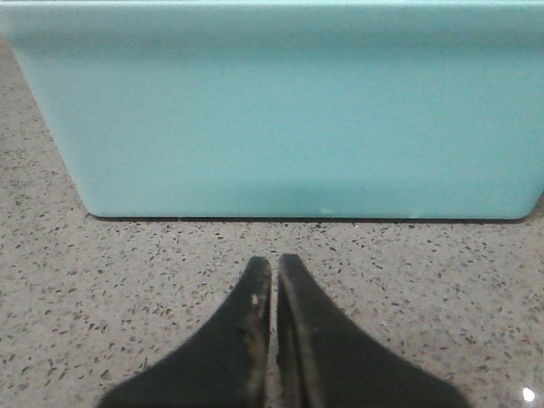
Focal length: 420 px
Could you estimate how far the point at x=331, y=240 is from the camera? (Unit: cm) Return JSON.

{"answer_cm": 20.2}

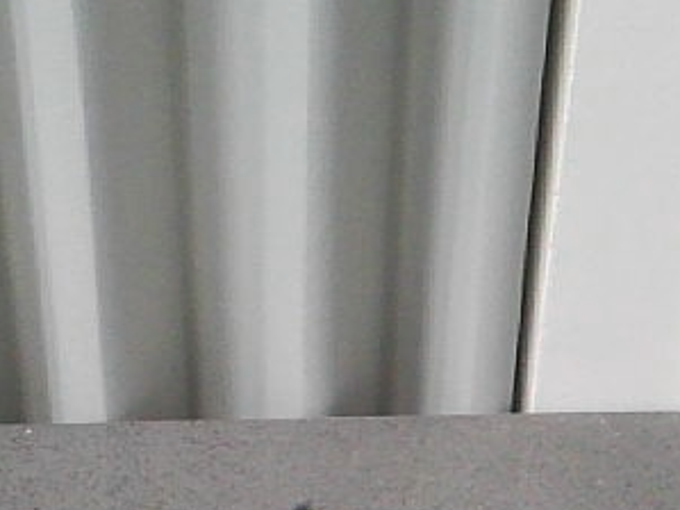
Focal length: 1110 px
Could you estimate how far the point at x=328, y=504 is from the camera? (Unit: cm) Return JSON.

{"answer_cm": 64.2}

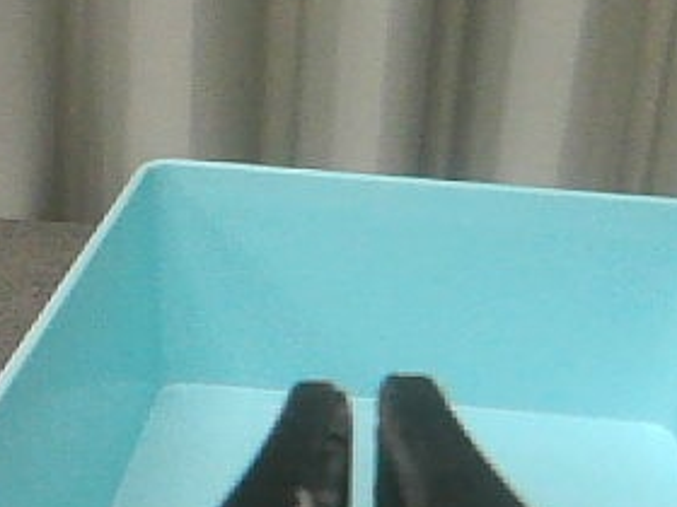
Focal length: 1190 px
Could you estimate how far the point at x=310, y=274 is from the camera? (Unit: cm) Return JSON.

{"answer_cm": 49.8}

